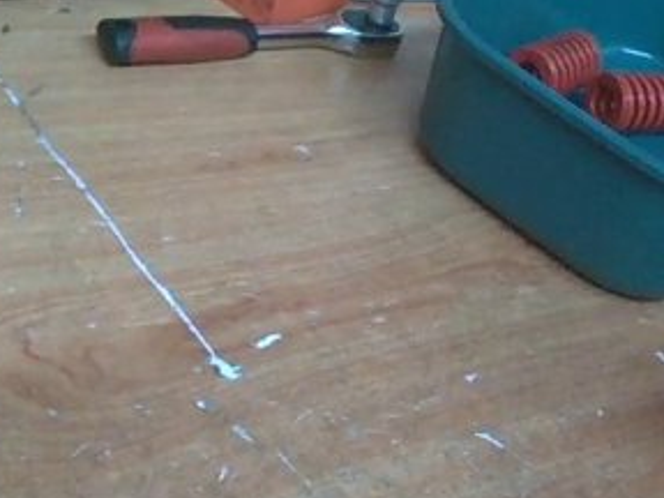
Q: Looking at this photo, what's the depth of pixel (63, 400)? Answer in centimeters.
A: 25.1 cm.
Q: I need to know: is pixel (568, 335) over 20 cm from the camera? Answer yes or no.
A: Yes.
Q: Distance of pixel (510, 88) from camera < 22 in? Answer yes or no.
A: Yes.
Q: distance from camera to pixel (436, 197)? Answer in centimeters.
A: 37.1 cm.
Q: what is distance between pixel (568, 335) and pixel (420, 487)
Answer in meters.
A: 0.100 m.
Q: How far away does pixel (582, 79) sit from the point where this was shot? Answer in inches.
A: 17.7 in.
